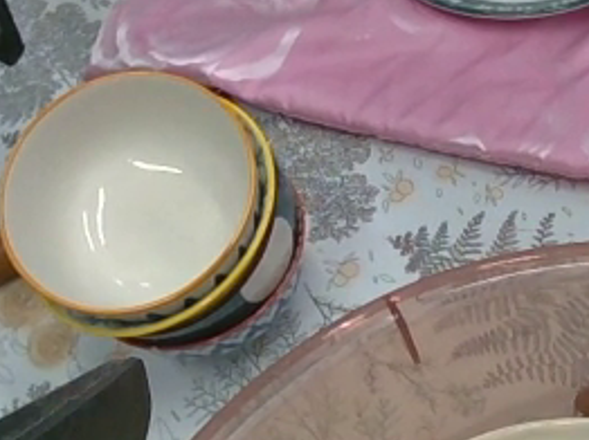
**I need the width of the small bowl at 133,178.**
0.11 meters

